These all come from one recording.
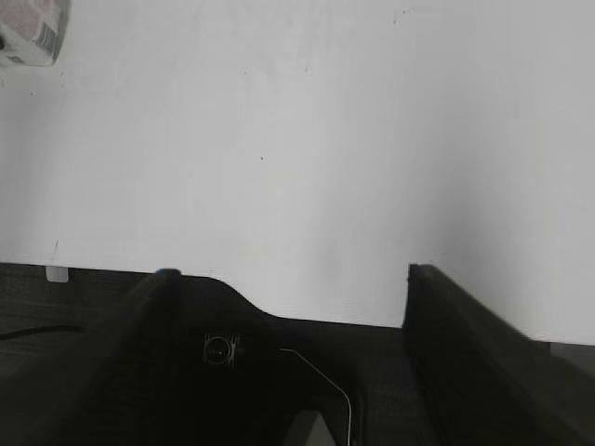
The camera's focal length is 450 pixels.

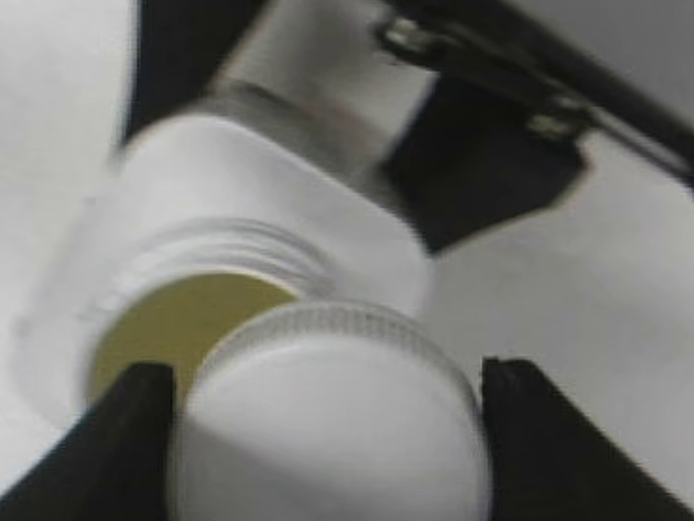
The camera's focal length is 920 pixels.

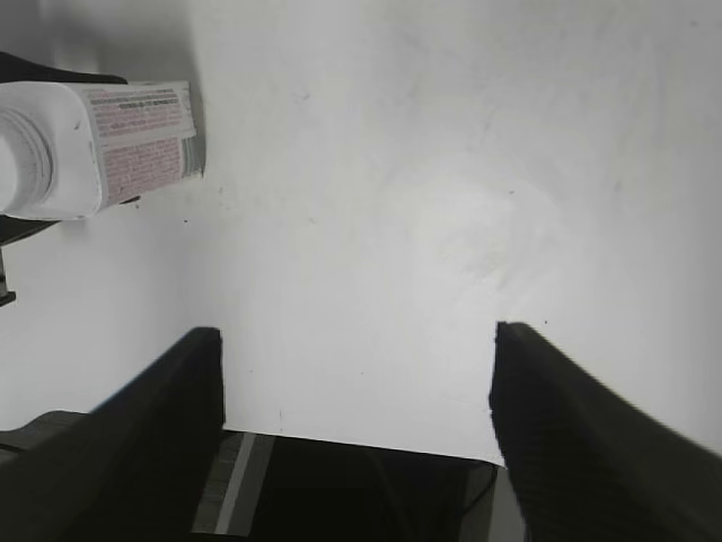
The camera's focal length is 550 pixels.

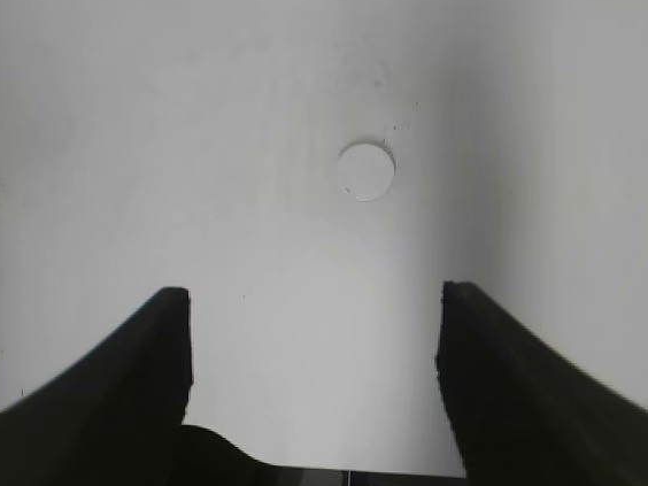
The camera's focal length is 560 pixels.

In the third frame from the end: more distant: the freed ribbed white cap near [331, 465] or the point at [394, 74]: point at [394, 74]
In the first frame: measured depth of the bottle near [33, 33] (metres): 0.359
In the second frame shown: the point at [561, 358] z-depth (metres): 0.253
